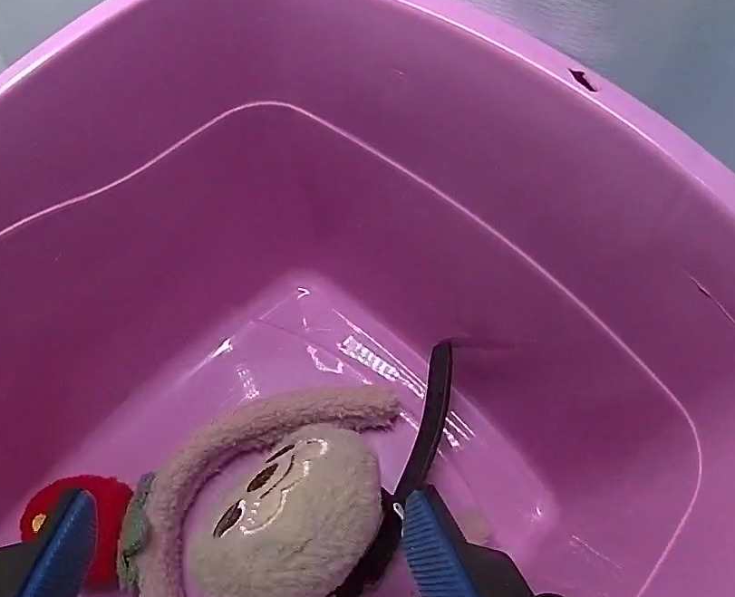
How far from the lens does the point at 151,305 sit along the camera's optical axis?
0.247m

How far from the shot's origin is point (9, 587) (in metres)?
0.064

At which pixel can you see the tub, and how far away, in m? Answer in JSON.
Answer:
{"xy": [429, 21], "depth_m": 0.140}

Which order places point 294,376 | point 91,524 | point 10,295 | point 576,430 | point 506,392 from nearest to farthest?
1. point 91,524
2. point 10,295
3. point 576,430
4. point 506,392
5. point 294,376

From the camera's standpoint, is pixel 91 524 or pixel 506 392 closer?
pixel 91 524

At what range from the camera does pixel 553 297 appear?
17.7 centimetres

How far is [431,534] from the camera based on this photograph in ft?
0.327

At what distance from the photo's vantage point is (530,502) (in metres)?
0.253

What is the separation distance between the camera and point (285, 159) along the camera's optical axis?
0.233 meters

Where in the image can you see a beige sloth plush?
[283, 538]

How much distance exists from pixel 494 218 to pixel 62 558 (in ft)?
0.499

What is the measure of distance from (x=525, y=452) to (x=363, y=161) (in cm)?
15.5

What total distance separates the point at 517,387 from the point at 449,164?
104 millimetres

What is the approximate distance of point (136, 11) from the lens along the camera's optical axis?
0.156m

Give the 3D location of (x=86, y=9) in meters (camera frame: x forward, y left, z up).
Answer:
(0.299, 0.171, 0.198)

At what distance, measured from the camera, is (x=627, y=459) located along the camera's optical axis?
0.185 m

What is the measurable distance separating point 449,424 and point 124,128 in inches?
7.85

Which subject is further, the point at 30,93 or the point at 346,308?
the point at 346,308

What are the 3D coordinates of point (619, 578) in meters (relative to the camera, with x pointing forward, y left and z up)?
(0.148, -0.084, -0.083)
